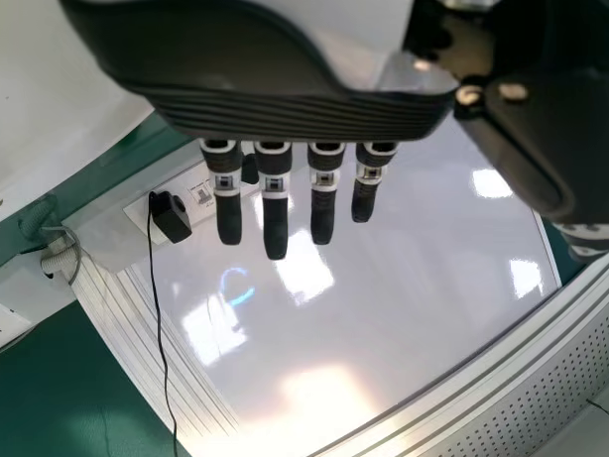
Is the spot at <536, 318> in excess of 100 cm from the lens? no
Report the depth value at the glossy white panel near <412, 289>. I need it in centimetres. 58.2
Give a pixel on a biscuit packet, and its distance along the optical axis in centimetres. no biscuit packet in this image
